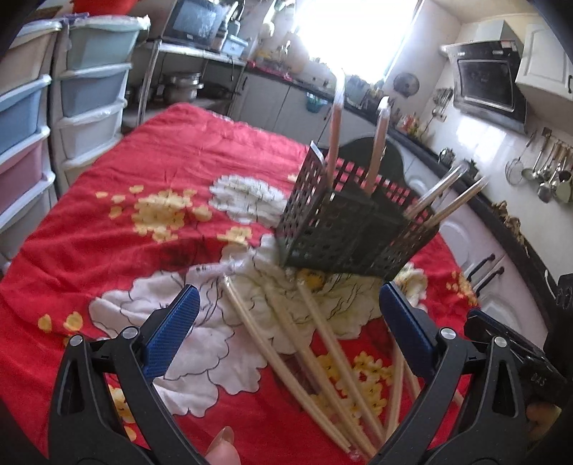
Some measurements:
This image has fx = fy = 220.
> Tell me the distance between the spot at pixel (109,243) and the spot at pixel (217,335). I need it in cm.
13.6 centimeters
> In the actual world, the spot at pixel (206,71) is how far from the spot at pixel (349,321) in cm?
210.5 centimeters
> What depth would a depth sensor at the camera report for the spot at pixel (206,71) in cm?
149.7 centimeters
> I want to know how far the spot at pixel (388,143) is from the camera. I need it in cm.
22.9 centimeters
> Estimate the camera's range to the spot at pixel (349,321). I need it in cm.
21.0 centimeters
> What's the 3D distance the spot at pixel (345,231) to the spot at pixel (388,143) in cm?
12.2 centimeters
